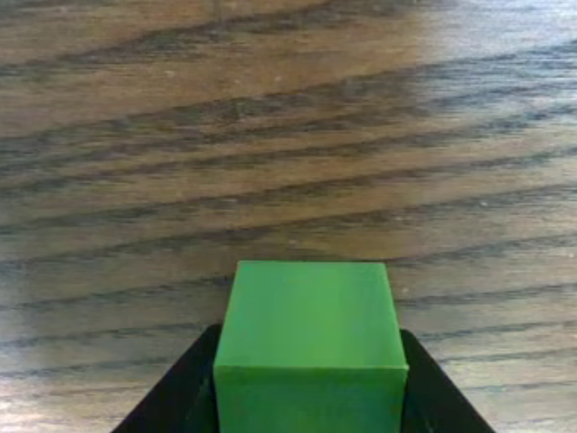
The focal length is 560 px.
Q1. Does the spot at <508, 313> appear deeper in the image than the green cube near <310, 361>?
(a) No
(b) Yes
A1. (b)

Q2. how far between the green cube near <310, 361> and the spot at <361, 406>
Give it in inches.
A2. 0.4 in.

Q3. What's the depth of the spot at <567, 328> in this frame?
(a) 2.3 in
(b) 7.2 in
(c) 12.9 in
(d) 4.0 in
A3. (d)

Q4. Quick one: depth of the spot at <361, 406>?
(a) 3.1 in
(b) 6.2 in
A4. (a)

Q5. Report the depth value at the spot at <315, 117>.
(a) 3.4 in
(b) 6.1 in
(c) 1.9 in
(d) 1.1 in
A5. (a)

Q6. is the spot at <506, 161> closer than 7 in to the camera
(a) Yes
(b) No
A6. (a)

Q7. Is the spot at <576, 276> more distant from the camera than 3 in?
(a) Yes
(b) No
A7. (a)

